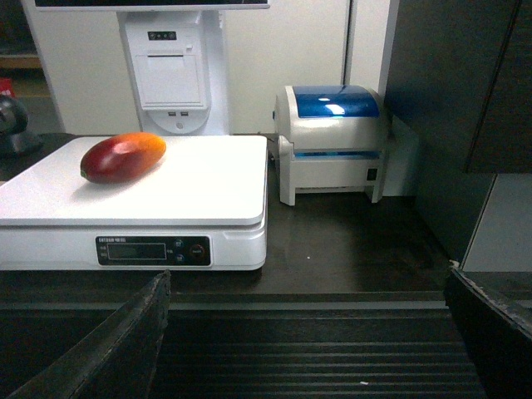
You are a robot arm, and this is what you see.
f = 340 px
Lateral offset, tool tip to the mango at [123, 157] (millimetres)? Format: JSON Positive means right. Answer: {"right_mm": -198}
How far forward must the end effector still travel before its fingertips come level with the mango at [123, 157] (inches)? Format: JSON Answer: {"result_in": 12.3}
